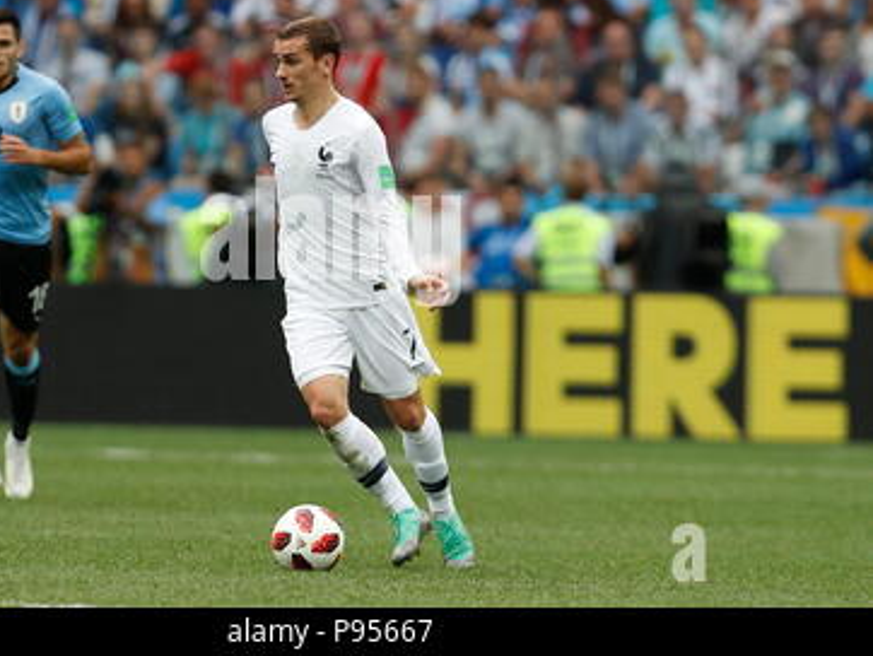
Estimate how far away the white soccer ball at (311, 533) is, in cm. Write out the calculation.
Opposite edges: (269, 540), (345, 540)
Physical size ≈ 31.5 cm
Apparent size = 345 - 269 = 76 px
Focal length ≈ 2600 px
Depth = focal length × physical size / apparent size = 2600 × 31.5 / 76 = 1077.6 cm
